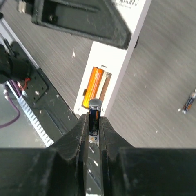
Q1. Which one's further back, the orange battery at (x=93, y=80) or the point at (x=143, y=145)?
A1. point at (x=143, y=145)

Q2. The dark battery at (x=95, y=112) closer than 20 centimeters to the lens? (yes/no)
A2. yes

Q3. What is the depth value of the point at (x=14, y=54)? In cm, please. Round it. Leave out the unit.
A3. 52

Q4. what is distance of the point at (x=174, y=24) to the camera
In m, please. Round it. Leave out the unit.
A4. 0.35

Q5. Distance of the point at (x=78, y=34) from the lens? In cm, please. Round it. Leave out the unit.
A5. 16

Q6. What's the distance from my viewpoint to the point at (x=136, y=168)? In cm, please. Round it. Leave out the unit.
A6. 3

